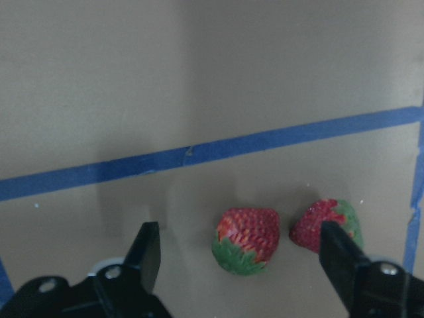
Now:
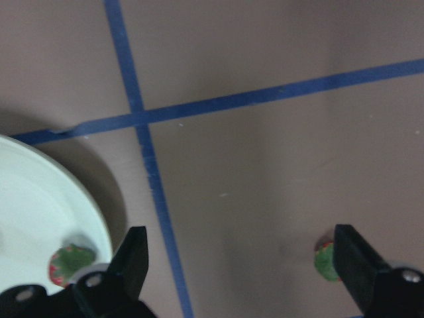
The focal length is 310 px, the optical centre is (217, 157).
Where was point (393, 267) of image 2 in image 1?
on the gripper
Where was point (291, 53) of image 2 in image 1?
[192, 102]
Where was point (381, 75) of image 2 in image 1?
[311, 134]
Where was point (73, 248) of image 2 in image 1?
out of view
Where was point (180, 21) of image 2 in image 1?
[13, 47]
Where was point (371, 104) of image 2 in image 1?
[300, 169]
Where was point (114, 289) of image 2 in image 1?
on the gripper
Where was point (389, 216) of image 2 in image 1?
[323, 299]
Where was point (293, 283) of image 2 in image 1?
out of view
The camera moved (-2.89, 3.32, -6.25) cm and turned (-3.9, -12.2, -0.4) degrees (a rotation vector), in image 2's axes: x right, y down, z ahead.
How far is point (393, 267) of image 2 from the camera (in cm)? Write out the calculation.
Same point in image 1: it moves with the camera, so can't triangulate
Estimated depth ≈ 10.8 cm
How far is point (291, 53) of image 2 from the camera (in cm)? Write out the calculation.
Same point in image 1: (192, 102)
Lens distortion: small
Corrected for the turn = (192, 102) rotated by (3.9, 12.2, 0.4) degrees = (259, 80)
Parallax in x = 259 − 291 = -32 px
Pixels from centre = 259 − 217 = 42 px
Depth = (focal length × move right − pixels from centre × move ahead) / parallax = (310 × (-2.89) − 42 × (-6.25)) / (-32) = (-895.9 − (-262.5)) / (-32) = -633.4 / (-32) = 19.8 cm
